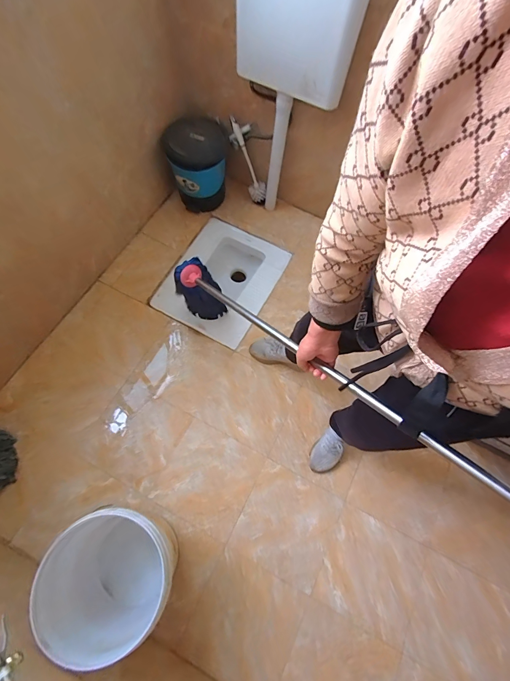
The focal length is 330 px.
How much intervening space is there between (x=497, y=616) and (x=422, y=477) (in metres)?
0.427

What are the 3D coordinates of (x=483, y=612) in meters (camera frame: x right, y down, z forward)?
(0.707, 0.840, 1.014)

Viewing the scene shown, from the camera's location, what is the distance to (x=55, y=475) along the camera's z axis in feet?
3.515

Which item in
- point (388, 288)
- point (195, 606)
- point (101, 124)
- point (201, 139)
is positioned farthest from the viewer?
point (201, 139)

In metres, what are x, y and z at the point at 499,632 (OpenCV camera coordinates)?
(0.738, 0.879, 0.988)

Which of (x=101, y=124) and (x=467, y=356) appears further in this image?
(x=101, y=124)

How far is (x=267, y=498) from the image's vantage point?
108.9cm

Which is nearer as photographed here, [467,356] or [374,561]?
[467,356]

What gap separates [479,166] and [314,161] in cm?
121.9

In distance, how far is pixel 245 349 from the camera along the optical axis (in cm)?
129.8

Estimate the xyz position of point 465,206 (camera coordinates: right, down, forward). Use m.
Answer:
(0.136, -0.086, 0.211)

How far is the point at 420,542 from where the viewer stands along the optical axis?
1070mm

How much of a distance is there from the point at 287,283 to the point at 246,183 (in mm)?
496

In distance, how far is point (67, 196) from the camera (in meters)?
1.123

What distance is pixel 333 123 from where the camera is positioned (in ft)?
3.571

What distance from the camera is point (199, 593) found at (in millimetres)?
963

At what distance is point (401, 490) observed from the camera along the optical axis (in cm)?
111.8

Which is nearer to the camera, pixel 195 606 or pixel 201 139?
pixel 195 606

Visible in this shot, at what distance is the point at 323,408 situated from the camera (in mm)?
1215

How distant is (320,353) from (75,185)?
1.047 meters

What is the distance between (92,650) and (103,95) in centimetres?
144.5

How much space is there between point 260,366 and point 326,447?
37.6 centimetres

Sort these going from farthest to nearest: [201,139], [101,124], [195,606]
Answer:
[201,139] > [101,124] > [195,606]
